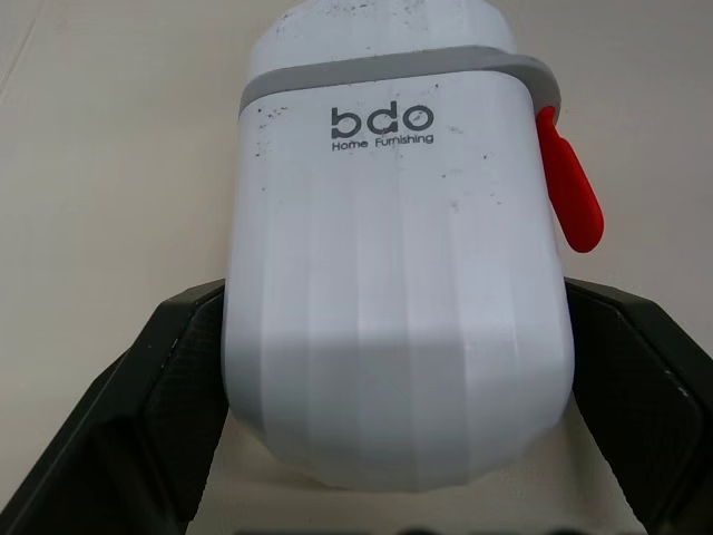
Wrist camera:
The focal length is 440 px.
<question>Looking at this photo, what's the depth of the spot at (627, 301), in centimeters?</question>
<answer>7.4 centimetres.</answer>
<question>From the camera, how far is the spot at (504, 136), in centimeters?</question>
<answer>7.7 centimetres.</answer>
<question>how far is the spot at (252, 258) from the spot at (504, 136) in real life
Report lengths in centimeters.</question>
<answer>4.9 centimetres.</answer>
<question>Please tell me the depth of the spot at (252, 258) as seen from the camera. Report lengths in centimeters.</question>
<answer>7.4 centimetres.</answer>
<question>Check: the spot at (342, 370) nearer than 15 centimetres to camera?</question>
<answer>Yep.</answer>
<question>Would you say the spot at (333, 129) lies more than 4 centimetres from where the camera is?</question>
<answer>Yep.</answer>
